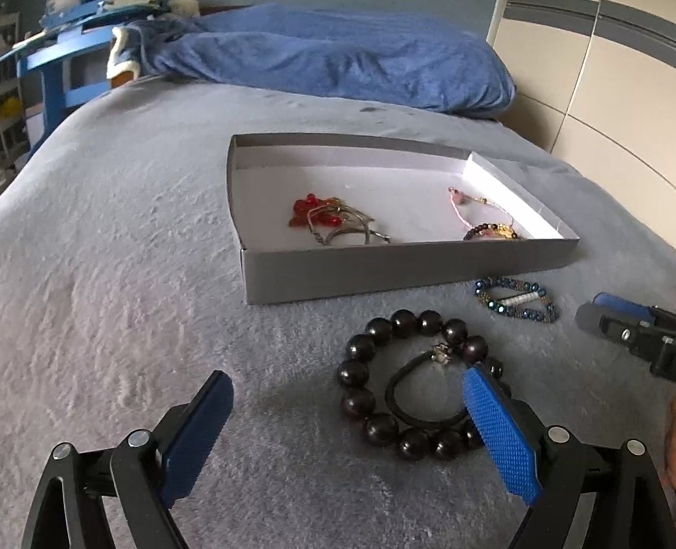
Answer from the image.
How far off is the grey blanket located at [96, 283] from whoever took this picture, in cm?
15.2cm
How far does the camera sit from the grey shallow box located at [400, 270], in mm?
173mm
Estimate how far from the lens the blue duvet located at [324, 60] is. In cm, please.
80.3cm
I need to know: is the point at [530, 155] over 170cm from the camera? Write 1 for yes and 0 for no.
0
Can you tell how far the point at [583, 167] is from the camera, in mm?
1088mm
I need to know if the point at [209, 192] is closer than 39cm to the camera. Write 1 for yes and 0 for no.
1
